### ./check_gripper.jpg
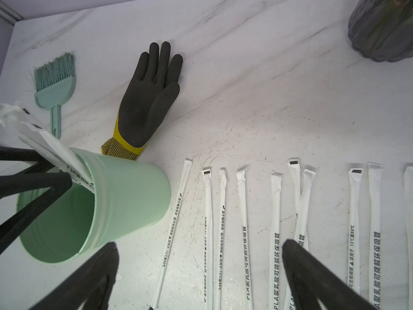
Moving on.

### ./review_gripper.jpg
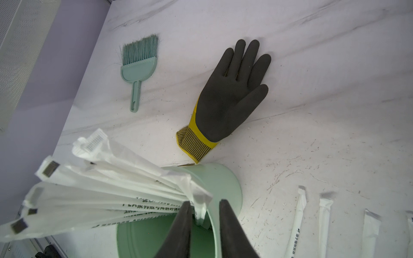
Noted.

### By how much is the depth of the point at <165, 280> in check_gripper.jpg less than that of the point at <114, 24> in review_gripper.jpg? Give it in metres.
0.193 m

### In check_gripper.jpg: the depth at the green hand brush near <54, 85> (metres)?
approx. 0.394 m

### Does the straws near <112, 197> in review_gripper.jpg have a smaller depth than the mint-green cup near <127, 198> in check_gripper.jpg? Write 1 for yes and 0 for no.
1

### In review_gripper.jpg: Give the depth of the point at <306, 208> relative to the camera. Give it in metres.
approx. 0.216 m

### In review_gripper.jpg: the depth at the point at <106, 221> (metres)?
approx. 0.124 m

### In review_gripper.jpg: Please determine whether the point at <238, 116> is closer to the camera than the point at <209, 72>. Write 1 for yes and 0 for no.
1

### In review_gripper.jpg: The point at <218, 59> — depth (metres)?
approx. 0.314 m

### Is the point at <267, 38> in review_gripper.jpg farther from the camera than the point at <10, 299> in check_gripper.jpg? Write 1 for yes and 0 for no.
0

